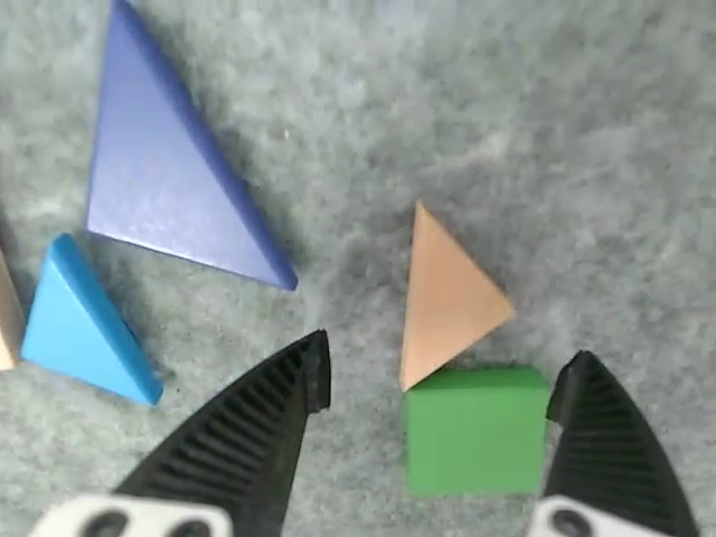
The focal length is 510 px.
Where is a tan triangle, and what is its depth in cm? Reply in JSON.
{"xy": [446, 298], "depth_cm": 11.8}
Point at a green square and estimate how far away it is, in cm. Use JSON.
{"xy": [478, 430], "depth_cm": 13.0}
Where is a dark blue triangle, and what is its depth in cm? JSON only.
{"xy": [162, 180], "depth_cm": 10.9}
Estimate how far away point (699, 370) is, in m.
0.129
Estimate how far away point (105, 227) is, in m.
0.114
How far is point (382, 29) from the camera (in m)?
0.103
